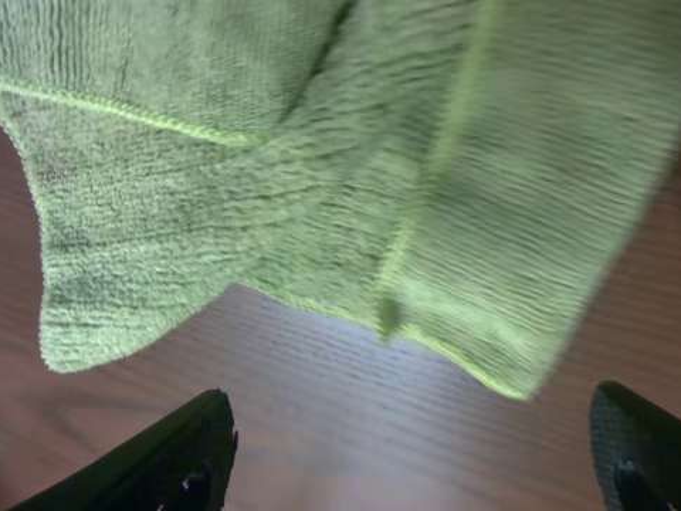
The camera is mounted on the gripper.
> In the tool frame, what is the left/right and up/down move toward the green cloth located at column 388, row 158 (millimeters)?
4 to the left; 40 up
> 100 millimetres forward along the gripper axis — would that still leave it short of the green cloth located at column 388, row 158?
No
